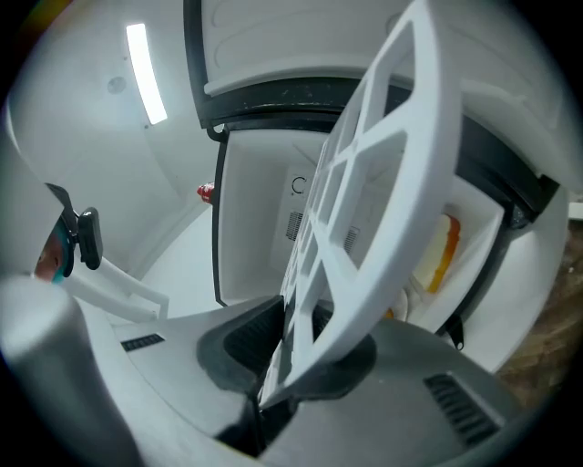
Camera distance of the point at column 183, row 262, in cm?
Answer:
96.9
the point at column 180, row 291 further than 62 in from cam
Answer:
Nope
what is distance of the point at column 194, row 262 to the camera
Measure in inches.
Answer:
37.9
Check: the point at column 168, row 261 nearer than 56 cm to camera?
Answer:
Nope
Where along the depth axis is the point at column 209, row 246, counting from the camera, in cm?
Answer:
105.4
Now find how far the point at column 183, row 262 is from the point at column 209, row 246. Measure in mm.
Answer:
265
